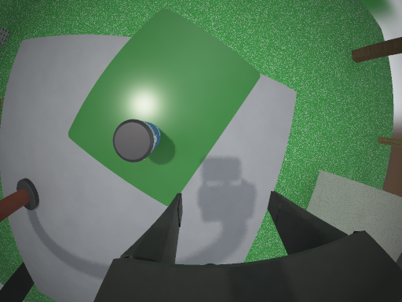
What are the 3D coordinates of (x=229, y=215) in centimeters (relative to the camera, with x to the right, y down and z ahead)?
(6.9, 15.7, 37.3)

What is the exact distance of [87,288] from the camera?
0.34 m

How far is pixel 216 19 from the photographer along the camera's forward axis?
999 mm

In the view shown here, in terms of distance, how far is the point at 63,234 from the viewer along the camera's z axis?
0.30 m

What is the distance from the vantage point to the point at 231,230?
38.1 cm

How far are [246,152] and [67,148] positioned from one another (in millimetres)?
406

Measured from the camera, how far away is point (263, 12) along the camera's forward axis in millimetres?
1048

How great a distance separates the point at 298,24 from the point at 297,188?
1663 mm

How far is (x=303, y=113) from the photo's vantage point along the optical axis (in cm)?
123.9

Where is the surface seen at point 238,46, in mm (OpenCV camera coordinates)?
(286, -804, 1061)

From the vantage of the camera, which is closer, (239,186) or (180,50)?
(180,50)

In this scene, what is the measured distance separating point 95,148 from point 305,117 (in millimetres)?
1524

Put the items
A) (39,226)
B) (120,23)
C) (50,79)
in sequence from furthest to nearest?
(120,23)
(39,226)
(50,79)

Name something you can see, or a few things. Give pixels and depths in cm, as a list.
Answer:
- can (135, 139): 18.4 cm

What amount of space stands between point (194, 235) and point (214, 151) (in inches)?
8.31

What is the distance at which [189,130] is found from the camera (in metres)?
0.33

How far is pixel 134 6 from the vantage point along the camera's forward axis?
0.87 m

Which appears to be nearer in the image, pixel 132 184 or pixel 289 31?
pixel 132 184
